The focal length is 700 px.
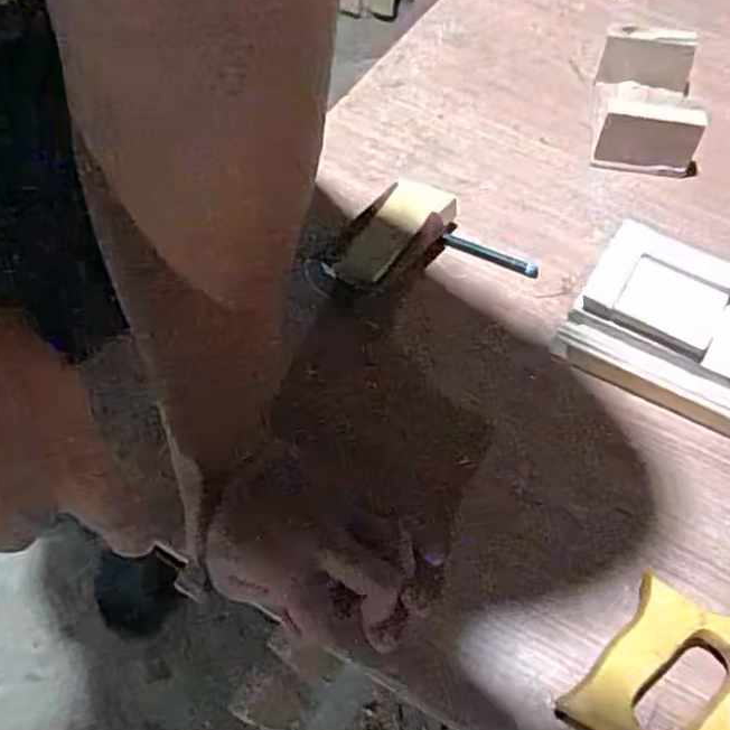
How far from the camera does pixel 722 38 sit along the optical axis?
2.231 ft

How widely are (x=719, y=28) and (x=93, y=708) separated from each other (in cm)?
120.2

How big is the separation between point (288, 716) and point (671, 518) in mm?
810

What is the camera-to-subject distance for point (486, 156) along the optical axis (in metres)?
0.60

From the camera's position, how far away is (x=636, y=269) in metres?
0.47

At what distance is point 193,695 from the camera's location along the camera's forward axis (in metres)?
1.06

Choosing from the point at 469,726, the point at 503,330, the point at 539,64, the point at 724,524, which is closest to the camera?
the point at 469,726

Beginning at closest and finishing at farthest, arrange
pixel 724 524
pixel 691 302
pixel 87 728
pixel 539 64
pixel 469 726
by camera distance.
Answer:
pixel 469 726
pixel 724 524
pixel 691 302
pixel 539 64
pixel 87 728

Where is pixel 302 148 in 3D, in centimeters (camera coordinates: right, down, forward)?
(-2.1, -7.8, 27.4)

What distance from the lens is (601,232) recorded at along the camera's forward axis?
1.791ft

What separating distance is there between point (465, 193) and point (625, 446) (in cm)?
24.7

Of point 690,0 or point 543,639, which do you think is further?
point 690,0

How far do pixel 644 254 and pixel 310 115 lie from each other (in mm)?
301

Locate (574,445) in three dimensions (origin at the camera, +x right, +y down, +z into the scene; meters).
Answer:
(0.144, 0.055, 0.461)

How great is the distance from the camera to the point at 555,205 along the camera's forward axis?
0.56 meters

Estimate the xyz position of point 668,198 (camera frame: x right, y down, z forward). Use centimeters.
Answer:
(25.7, -13.8, 58.3)

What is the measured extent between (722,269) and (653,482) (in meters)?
0.16

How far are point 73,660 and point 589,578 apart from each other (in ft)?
3.19

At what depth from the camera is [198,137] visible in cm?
27.0

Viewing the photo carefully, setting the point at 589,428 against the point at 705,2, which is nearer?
the point at 589,428

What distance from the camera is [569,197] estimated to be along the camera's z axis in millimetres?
566

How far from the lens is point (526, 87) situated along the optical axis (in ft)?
2.13

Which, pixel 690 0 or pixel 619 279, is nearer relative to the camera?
pixel 619 279
